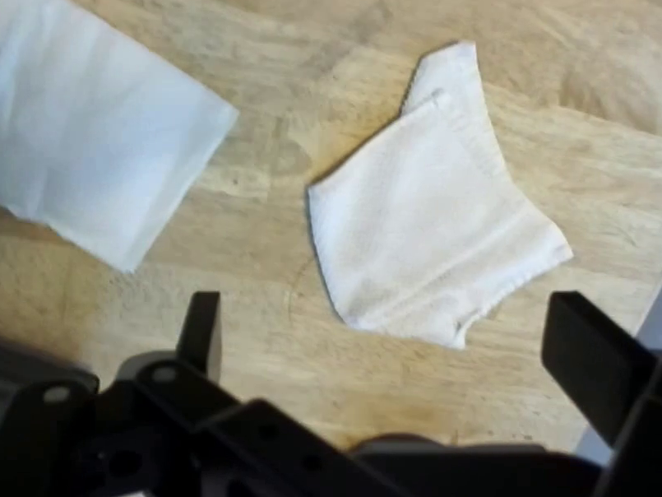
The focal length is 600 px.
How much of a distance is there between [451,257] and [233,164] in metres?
0.20

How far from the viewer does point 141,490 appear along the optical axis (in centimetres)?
11.5

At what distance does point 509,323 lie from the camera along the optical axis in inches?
22.20

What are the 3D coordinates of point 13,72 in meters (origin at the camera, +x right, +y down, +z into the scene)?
(-0.204, -0.113, 0.367)

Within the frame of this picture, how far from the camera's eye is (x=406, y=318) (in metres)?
0.53

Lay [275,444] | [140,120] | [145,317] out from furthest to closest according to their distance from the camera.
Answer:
[145,317]
[140,120]
[275,444]

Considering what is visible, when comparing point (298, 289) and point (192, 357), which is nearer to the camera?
point (192, 357)

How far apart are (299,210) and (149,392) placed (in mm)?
361

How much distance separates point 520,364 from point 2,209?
46.4 centimetres

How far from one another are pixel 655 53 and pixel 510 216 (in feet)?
0.56

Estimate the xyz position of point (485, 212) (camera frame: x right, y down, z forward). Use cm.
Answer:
(12.6, -3.0, 51.3)

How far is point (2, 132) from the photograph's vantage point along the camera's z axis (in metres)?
0.38

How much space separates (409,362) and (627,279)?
21.9 cm

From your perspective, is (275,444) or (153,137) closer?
(275,444)

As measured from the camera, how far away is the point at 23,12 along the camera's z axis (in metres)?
0.36

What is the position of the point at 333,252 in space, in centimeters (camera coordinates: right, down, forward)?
(0.1, 0.3, 48.4)

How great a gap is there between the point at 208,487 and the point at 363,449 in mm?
485

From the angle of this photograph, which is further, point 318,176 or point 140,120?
point 318,176

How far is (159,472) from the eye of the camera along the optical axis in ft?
0.38

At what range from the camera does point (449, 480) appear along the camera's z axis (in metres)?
0.09

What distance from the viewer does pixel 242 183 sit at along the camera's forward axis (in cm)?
44.2

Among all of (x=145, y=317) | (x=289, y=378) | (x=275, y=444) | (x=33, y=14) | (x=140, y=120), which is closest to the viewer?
(x=275, y=444)

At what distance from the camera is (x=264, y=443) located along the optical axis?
88mm
